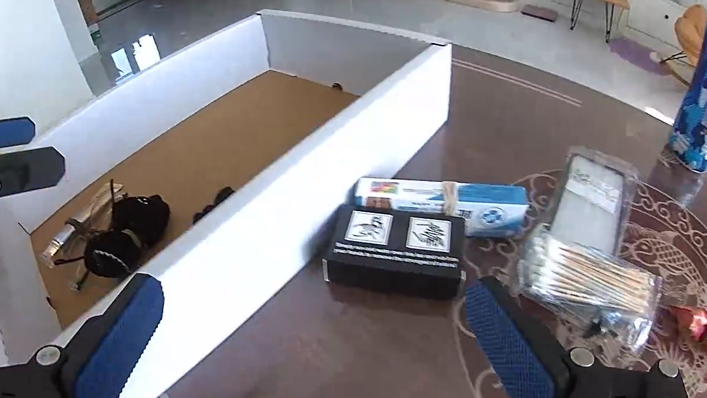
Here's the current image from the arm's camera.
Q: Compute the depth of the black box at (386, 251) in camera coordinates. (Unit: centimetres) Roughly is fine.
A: I'd say 26 centimetres.
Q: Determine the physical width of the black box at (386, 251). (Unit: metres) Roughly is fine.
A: Around 0.06 metres, I'd say.
